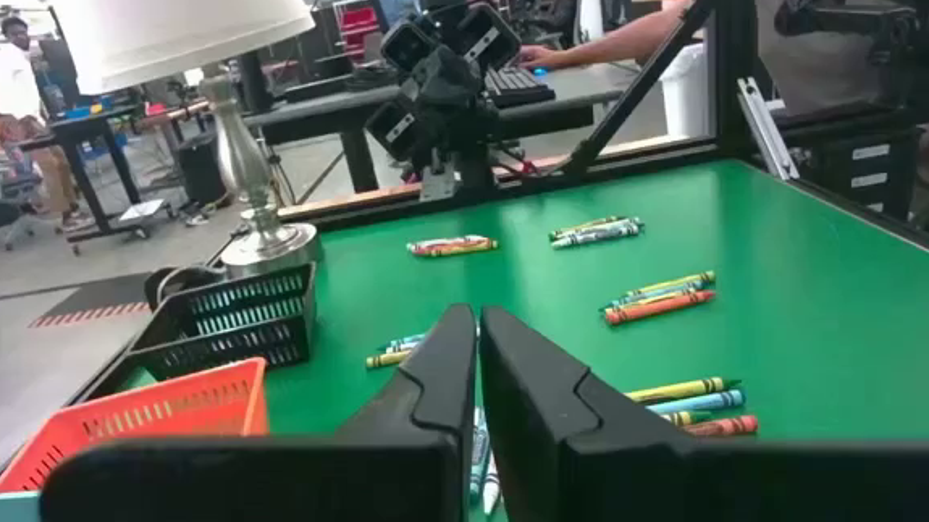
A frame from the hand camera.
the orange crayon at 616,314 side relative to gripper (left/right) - Right.
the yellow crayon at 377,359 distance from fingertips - 34.5 centimetres.
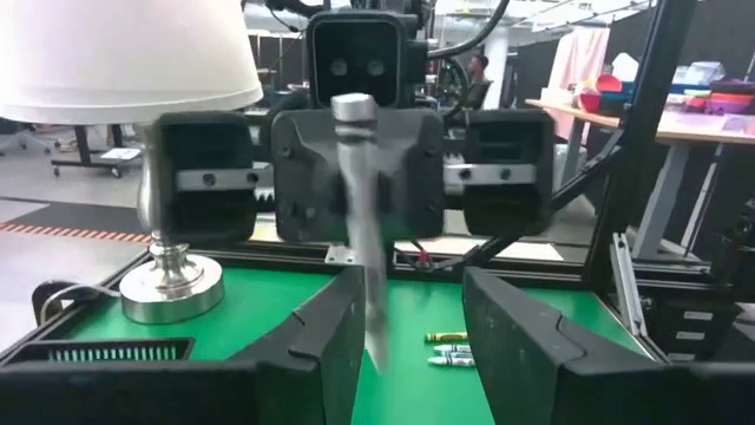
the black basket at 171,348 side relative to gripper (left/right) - Left.
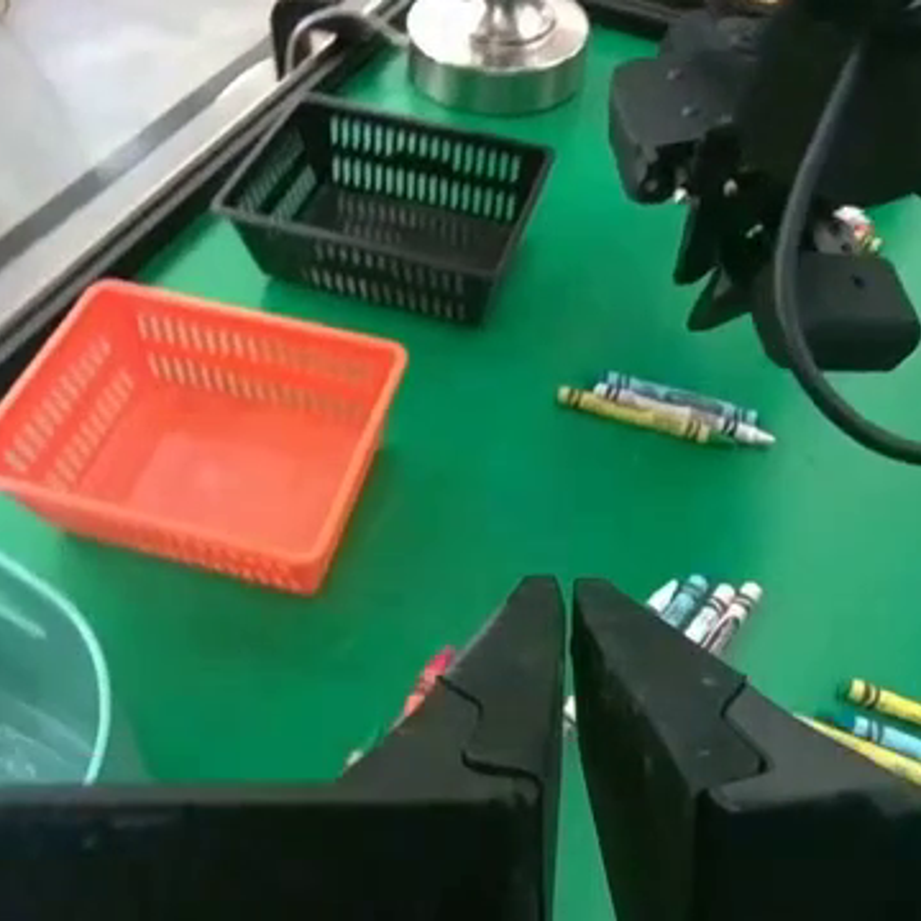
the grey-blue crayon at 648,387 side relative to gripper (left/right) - Right.
